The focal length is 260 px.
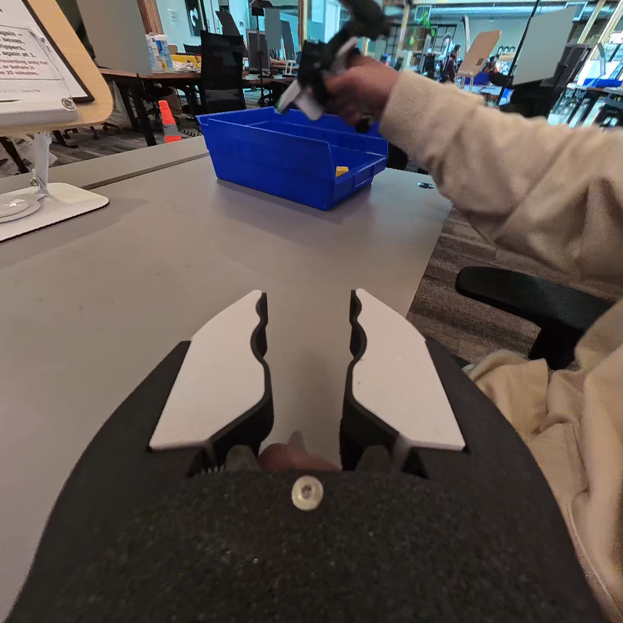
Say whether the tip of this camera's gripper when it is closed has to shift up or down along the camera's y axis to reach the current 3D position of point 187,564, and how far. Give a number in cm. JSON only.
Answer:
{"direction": "down", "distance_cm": 4.9}

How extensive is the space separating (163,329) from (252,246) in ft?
0.532

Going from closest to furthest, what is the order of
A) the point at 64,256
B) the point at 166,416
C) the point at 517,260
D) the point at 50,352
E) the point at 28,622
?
the point at 28,622, the point at 166,416, the point at 50,352, the point at 64,256, the point at 517,260

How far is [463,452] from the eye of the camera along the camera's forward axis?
60mm

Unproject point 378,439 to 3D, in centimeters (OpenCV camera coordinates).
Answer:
(1.7, 3.3, 6.7)

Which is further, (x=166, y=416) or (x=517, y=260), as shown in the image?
(x=517, y=260)

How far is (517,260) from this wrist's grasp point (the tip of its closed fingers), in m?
2.111

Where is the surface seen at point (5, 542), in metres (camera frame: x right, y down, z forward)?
(-0.155, 0.117, 0.132)

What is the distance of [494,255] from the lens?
69.57 inches

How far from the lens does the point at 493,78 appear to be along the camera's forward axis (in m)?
2.633

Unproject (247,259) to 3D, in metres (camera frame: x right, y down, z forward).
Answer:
(-0.080, -0.065, 0.326)

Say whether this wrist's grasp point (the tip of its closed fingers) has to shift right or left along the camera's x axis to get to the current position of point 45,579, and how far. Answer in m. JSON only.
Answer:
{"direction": "left", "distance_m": 0.042}

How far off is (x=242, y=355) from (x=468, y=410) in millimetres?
67

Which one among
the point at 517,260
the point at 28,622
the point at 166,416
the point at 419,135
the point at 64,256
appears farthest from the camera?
the point at 517,260

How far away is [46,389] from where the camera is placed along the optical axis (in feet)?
0.630

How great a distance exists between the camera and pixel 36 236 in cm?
34.6

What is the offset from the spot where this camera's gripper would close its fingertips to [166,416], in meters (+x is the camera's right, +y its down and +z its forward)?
(-0.036, 0.036, -0.076)

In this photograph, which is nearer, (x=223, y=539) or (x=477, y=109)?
(x=223, y=539)

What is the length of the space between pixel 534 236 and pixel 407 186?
0.959 feet

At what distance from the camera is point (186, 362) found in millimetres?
83

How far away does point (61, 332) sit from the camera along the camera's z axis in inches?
9.08

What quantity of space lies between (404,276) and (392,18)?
721.1 cm

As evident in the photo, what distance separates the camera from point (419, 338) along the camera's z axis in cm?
9.3

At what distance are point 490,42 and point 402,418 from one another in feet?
8.918

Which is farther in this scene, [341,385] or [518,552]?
[341,385]

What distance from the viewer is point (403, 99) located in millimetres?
355

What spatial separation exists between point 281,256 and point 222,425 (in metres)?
0.287
